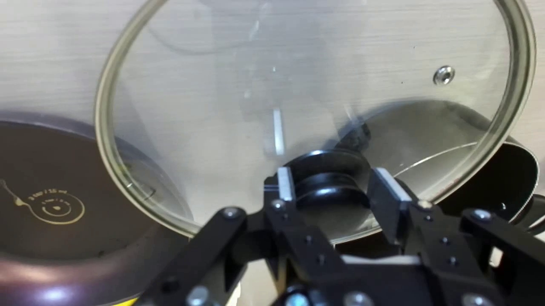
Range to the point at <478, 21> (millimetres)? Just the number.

335

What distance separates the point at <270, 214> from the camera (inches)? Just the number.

4.7

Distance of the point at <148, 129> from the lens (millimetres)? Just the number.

332

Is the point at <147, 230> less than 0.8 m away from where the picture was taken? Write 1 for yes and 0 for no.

1

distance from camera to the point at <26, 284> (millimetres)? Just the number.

413

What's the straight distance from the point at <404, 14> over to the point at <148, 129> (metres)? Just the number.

0.287

